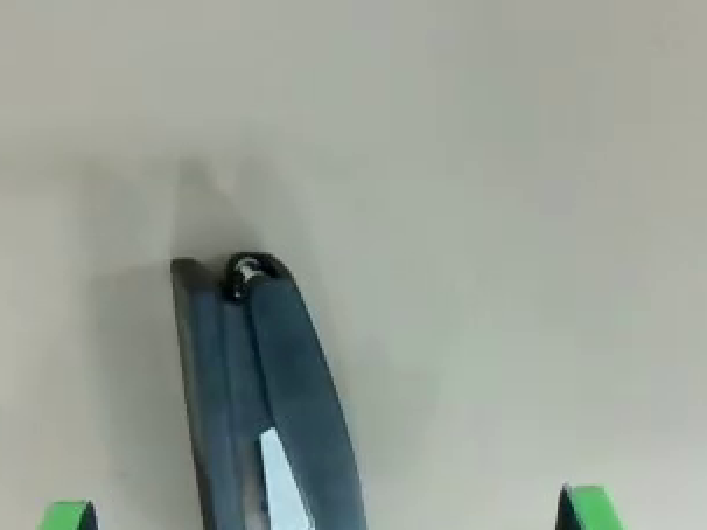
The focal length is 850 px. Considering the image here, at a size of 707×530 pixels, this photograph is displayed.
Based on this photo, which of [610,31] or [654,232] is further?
[654,232]

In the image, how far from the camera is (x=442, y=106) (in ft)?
0.873

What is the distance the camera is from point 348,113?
0.846ft

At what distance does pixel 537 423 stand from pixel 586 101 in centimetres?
12.2

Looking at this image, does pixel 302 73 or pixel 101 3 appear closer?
pixel 101 3

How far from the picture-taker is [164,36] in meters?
0.235

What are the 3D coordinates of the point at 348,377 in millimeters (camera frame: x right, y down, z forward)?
(-1, 38, 286)

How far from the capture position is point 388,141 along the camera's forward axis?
0.264m

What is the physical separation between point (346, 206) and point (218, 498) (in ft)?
0.328

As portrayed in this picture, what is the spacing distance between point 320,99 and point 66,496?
0.157 meters

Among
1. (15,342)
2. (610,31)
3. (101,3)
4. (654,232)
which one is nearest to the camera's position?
(101,3)

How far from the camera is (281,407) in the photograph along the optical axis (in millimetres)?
251

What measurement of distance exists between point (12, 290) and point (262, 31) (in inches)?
4.28

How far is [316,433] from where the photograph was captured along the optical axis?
25.7 centimetres

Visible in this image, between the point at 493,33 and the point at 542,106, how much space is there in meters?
0.031

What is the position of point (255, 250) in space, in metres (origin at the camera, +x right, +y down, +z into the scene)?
(-0.030, -0.004, 0.263)

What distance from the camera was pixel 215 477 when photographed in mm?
251

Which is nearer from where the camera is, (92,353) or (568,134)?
(92,353)

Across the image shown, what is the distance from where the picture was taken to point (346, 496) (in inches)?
10.58

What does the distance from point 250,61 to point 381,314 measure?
0.094 m

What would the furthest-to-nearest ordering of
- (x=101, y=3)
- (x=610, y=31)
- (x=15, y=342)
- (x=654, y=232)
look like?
(x=654, y=232)
(x=610, y=31)
(x=15, y=342)
(x=101, y=3)

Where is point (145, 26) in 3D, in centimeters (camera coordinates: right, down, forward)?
(-5.9, -6.9, 23.2)

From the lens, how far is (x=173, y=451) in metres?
0.276
